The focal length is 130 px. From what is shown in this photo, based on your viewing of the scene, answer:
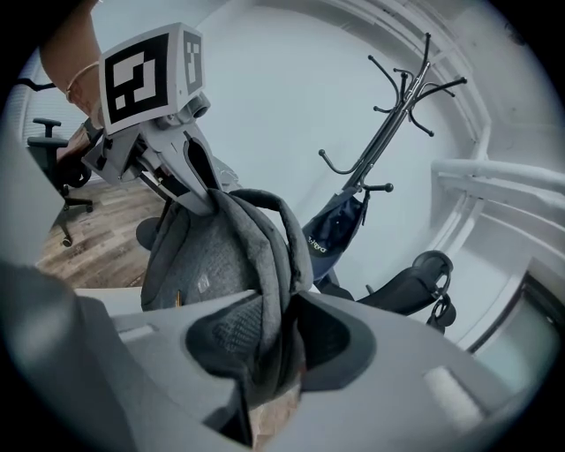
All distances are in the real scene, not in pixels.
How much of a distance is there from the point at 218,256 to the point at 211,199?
7.0cm

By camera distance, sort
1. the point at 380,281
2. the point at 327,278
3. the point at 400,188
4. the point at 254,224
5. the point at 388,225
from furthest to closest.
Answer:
the point at 380,281 → the point at 388,225 → the point at 400,188 → the point at 327,278 → the point at 254,224

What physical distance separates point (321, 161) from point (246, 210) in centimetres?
108.1

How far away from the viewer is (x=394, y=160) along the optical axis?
3.010 feet

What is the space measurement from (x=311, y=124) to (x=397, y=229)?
4.294 ft

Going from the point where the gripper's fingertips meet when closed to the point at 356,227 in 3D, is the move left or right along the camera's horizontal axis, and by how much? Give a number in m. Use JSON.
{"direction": "right", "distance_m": 0.210}

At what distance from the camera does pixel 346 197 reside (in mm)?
335

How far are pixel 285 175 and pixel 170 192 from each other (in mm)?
1048

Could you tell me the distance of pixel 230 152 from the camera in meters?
1.039

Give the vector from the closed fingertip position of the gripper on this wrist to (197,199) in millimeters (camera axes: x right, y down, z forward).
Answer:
(-88, -81, 25)

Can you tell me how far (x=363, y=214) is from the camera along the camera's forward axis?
33.3 cm

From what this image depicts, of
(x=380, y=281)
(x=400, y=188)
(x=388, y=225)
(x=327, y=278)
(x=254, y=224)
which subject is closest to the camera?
(x=254, y=224)

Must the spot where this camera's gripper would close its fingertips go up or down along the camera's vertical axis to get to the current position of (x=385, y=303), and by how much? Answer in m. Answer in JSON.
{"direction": "down", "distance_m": 0.310}

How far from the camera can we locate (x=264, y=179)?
110.3 cm

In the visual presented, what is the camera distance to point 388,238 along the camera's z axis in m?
1.171

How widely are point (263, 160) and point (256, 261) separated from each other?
1.115 m

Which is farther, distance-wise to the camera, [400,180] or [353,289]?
[353,289]

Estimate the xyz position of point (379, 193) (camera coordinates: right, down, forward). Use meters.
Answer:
(0.870, -0.288, 1.034)

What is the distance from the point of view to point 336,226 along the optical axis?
15.00 inches

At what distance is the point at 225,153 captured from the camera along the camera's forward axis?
3.428ft

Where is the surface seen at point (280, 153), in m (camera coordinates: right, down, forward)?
(-0.022, -0.595, 1.013)

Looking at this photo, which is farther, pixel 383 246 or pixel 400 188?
pixel 383 246

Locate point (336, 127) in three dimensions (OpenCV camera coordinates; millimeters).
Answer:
(437, -797, 894)

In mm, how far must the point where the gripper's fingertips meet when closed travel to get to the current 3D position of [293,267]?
24

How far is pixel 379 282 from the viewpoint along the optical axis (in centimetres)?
136.7

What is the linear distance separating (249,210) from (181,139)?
0.105 metres
